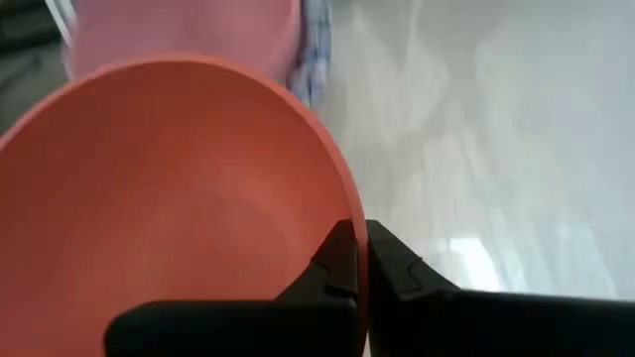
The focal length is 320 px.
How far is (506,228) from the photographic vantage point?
0.213m

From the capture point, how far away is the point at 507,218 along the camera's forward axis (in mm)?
215

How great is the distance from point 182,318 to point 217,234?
0.122 m

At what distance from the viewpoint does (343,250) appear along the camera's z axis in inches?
3.19

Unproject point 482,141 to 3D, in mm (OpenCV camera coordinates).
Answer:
(120, -30, 238)

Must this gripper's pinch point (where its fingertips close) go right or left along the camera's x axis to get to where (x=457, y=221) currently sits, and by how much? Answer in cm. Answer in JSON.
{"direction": "right", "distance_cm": 8.4}

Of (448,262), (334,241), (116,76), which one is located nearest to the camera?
(334,241)

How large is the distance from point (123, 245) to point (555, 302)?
0.163 meters

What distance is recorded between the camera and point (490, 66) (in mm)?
259

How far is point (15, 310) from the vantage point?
0.120m

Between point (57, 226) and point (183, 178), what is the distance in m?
0.053

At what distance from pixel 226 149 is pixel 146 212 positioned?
0.164 feet

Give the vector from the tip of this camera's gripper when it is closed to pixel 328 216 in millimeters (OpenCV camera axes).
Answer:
(-7, -5, 18)

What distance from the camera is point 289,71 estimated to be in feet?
0.649

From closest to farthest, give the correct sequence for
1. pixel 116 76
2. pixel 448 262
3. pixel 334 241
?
pixel 334 241 < pixel 116 76 < pixel 448 262

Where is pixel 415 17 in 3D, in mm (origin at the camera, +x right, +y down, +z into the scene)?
(86, -149, 290)

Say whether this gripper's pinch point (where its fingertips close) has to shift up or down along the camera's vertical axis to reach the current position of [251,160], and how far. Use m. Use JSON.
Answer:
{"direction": "up", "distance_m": 0.028}

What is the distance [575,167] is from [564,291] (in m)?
0.085

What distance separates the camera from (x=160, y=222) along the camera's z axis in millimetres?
153

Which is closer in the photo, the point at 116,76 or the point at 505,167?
the point at 116,76

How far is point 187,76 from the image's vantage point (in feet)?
0.403

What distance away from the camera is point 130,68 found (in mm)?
121

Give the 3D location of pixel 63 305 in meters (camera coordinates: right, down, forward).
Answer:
(-0.106, 0.051, 0.132)

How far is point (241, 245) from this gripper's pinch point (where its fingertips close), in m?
0.063

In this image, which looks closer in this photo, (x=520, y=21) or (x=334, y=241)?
(x=334, y=241)

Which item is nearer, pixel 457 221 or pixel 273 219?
pixel 273 219

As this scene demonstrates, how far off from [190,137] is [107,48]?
13.2 cm
